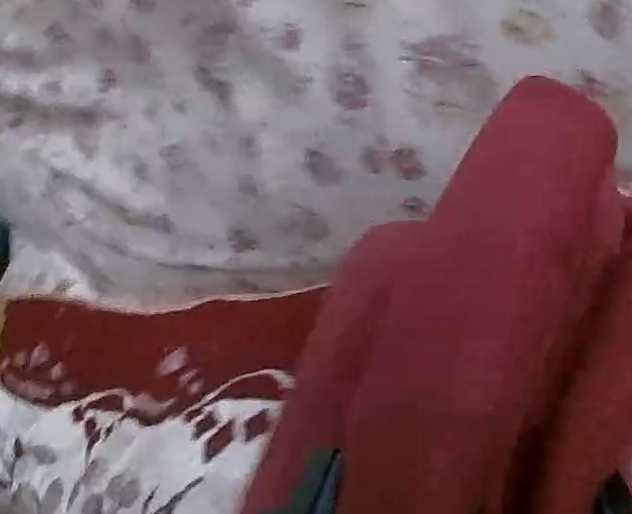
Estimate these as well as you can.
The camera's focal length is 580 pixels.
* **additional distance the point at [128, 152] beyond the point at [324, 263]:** 11.4 centimetres
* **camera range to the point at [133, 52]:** 50.2 centimetres
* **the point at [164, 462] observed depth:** 38.7 centimetres
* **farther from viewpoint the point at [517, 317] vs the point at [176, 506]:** The point at [176, 506]
